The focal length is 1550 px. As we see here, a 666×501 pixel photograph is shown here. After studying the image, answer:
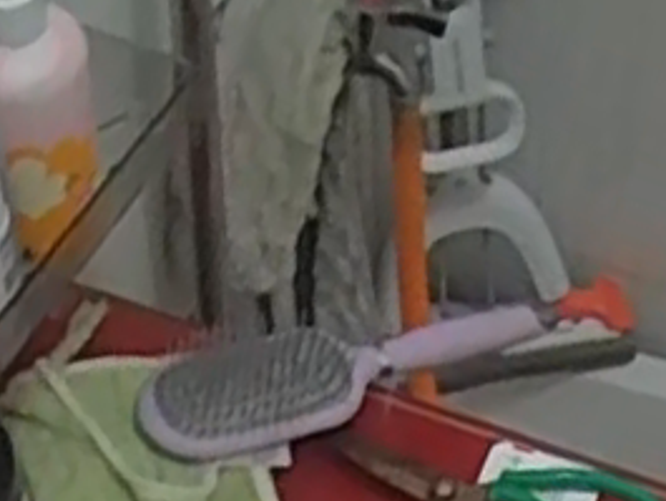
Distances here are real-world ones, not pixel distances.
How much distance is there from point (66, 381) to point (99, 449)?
5.6 centimetres

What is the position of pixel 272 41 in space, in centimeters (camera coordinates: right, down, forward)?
(-4.0, -13.4, 102.4)

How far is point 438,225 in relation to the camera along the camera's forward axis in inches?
49.27

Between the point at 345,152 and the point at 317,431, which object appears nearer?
the point at 317,431

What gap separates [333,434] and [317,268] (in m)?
0.364

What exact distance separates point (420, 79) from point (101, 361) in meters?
0.370

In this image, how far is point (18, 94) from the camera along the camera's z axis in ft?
2.146

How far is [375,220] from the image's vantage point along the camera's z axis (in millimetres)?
1140

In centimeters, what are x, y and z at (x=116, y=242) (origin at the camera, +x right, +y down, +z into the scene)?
(-14.5, -0.5, 104.5)

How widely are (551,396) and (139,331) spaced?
568 millimetres

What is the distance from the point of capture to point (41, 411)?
2.707 feet

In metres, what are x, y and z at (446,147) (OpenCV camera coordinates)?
(0.084, -0.076, 1.180)

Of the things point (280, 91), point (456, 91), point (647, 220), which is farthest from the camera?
point (647, 220)

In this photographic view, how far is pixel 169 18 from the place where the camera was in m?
0.913

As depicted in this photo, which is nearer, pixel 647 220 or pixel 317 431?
pixel 317 431

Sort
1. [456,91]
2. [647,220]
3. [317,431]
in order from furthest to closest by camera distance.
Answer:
[647,220]
[456,91]
[317,431]

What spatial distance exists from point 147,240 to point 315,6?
189mm

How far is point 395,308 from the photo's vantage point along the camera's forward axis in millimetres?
1185

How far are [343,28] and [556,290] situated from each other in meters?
0.408

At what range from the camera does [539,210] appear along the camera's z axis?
51.90 inches

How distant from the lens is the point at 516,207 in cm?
129.1

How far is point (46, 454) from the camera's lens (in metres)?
0.800
